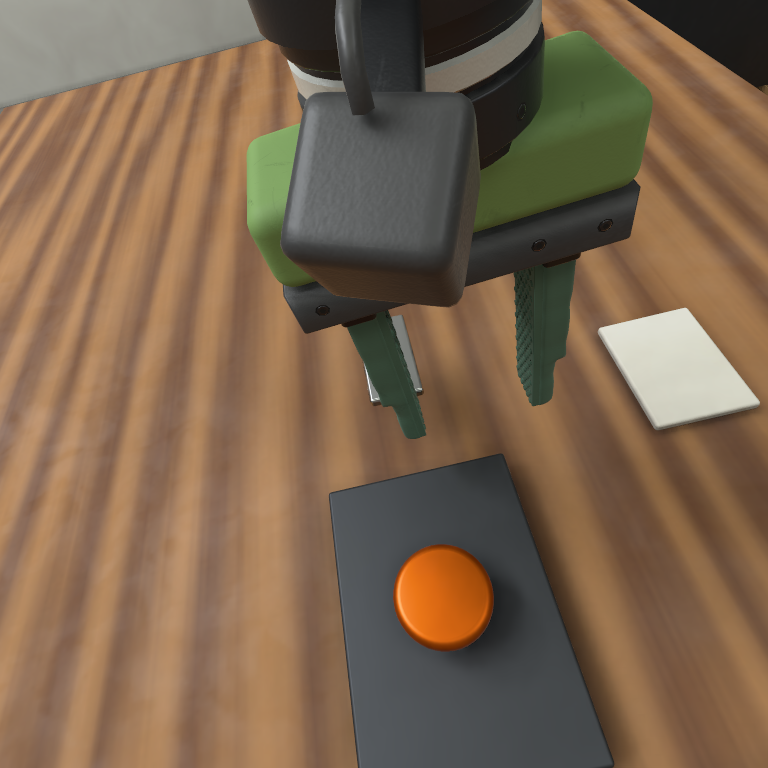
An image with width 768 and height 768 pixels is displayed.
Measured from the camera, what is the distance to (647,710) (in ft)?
0.700

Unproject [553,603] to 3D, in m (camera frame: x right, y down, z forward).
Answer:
(0.077, 0.100, 0.225)

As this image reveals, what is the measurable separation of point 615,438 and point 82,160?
2.245 feet

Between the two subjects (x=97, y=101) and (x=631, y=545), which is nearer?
(x=631, y=545)

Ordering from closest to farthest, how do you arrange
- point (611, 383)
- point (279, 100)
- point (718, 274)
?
point (611, 383) < point (718, 274) < point (279, 100)

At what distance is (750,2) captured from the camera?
4.722 ft

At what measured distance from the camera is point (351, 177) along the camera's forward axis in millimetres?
64

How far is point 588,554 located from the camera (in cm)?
25.4

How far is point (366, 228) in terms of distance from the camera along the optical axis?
63mm

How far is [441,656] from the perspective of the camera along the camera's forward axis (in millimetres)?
220

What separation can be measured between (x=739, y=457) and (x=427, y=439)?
0.171 metres

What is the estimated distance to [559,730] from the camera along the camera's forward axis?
198 mm

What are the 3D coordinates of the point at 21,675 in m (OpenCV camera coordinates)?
(-0.194, 0.156, 0.265)

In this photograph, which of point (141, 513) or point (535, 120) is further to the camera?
point (141, 513)

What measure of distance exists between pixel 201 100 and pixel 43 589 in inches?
24.79

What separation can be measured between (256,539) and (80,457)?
0.153 metres

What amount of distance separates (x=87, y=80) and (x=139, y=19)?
535 mm

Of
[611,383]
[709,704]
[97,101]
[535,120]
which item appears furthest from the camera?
[97,101]

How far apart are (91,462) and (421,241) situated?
13.95 inches

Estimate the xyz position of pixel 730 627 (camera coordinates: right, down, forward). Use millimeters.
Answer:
(158, 111, 226)

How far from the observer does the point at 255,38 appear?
3.157 meters

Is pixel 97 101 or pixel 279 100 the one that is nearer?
pixel 279 100

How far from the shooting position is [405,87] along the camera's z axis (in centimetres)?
7.7
